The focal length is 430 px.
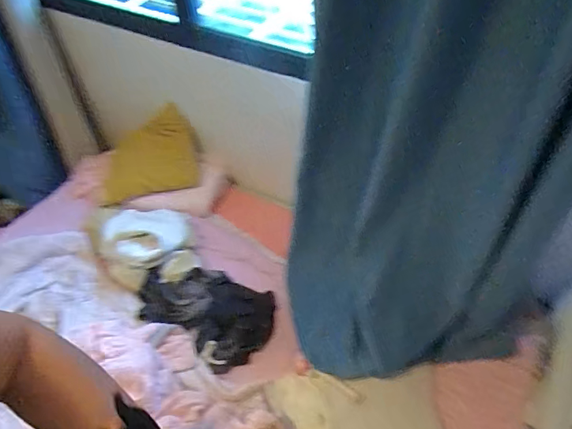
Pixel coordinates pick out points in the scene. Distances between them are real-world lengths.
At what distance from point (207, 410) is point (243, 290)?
41.3cm

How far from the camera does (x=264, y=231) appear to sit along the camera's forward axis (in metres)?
1.849

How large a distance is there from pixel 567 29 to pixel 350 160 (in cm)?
57.3

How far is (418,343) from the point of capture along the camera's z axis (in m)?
1.186

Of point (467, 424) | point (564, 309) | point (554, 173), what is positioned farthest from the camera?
point (564, 309)

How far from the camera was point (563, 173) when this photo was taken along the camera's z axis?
92.7 cm

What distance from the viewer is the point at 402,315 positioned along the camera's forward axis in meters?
1.179

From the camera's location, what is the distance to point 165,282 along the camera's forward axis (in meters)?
1.465

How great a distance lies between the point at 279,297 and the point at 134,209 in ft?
2.200

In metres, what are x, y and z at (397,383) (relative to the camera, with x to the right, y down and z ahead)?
(0.306, 0.462, 1.175)

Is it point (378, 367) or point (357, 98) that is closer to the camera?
point (357, 98)

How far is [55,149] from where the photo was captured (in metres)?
1.968

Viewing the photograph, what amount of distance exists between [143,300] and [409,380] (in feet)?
2.862

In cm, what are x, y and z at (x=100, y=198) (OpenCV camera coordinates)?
(-84.2, -7.5, 194.7)

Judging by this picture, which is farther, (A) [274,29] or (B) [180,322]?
(A) [274,29]

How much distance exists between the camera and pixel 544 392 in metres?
1.210

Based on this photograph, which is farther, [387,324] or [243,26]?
[243,26]

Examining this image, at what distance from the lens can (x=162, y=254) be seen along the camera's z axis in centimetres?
147.8

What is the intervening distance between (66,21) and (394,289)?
166.0 cm

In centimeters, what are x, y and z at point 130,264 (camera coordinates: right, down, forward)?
(-53.1, 17.2, 146.4)

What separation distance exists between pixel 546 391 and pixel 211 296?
3.410 feet

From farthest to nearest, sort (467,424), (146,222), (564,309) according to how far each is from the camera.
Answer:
(146,222) → (564,309) → (467,424)

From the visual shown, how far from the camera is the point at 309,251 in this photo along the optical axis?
1358 mm
